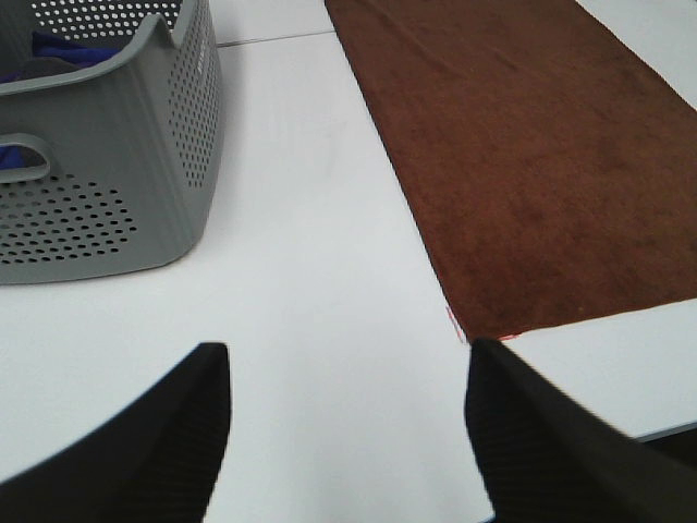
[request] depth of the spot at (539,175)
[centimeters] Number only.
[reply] 51.3
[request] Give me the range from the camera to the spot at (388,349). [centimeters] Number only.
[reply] 39.9
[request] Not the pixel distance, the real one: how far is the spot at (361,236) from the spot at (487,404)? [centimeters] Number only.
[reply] 36.6
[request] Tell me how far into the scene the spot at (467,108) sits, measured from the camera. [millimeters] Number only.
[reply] 584
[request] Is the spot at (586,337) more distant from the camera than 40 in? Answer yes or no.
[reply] no
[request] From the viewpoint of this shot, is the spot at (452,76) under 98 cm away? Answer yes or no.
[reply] yes
